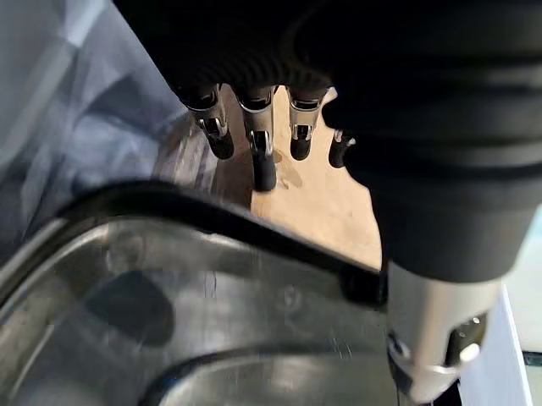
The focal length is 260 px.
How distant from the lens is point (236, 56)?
0.071 m

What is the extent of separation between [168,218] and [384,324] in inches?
6.51

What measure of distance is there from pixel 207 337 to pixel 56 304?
0.209 feet

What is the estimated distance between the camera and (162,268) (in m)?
0.127

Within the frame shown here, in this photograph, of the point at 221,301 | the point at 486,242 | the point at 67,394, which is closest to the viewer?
the point at 486,242

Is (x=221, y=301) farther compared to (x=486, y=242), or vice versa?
(x=221, y=301)

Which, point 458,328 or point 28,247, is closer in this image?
point 458,328

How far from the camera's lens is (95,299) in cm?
11.2

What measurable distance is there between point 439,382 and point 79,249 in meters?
0.141

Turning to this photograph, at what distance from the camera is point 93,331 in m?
0.108

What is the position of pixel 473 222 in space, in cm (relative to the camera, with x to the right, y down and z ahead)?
(3.9, 0.1, 5.3)

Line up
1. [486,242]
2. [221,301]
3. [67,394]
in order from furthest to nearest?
[221,301], [67,394], [486,242]

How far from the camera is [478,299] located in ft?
0.212

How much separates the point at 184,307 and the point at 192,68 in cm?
10.4

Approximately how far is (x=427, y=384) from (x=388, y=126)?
81mm

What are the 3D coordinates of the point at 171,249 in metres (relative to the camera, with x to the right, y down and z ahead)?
(-0.052, 0.016, 0.131)

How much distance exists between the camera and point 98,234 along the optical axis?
0.116 m

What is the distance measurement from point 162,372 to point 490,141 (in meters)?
0.141

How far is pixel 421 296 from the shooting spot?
0.069 metres

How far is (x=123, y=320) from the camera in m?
0.114

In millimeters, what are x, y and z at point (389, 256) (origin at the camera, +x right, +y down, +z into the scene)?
(31, 11, 74)

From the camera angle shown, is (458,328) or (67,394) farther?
(67,394)

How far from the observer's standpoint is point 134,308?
0.386 feet
